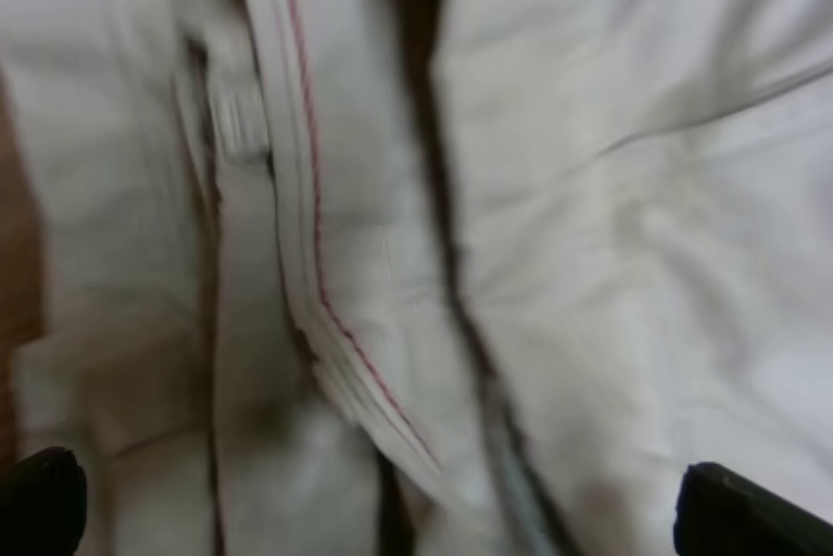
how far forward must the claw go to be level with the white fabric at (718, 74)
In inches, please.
4.9 in
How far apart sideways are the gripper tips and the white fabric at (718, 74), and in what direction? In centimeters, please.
right 10.2 cm
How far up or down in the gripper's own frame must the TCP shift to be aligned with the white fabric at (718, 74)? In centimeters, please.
up 4.1 cm
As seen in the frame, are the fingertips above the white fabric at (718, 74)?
no
